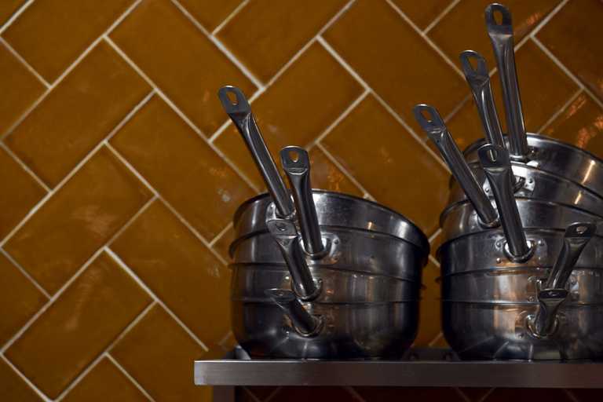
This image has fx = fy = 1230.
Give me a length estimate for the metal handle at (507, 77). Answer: Approximately 18.0 centimetres.
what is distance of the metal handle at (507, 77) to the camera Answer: About 140.7 centimetres from the camera.
